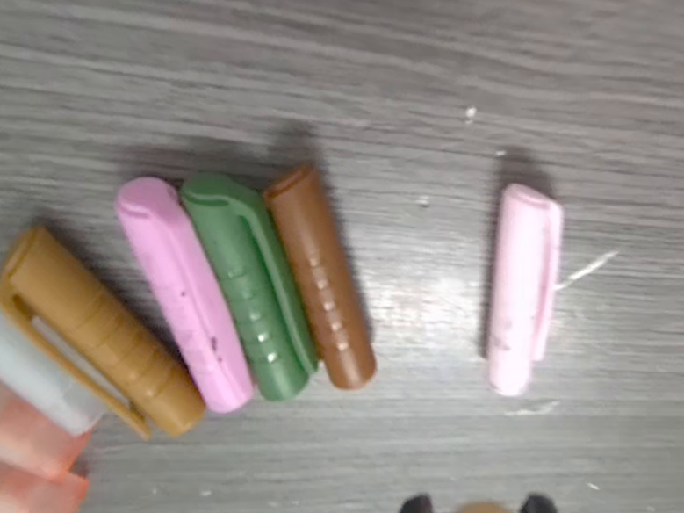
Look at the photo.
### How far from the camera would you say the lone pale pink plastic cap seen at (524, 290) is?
Approximately 150 mm.

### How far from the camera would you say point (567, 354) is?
Approximately 173 mm.

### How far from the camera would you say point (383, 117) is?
Approximately 138 mm.

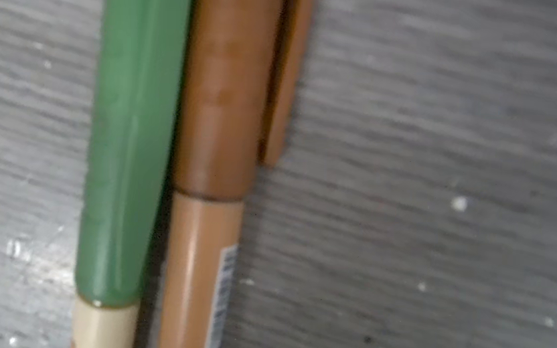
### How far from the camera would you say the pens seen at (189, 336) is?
Approximately 71 mm.

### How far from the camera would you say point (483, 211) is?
Approximately 80 mm.

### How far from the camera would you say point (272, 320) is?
Approximately 83 mm.

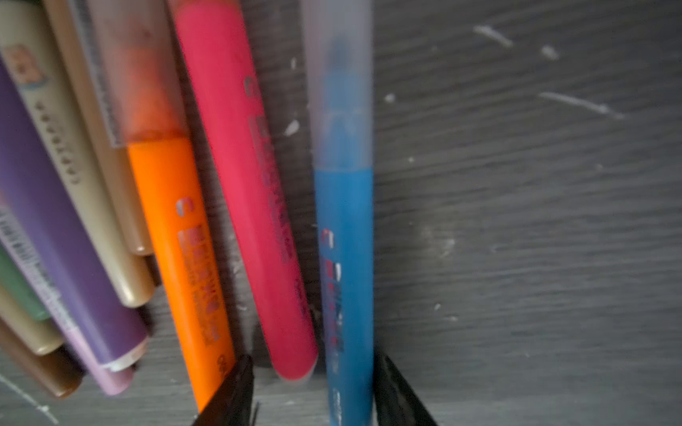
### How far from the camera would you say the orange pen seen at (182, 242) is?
Approximately 68 mm.

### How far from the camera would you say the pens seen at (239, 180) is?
Approximately 61 mm.

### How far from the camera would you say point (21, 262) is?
Approximately 73 mm.

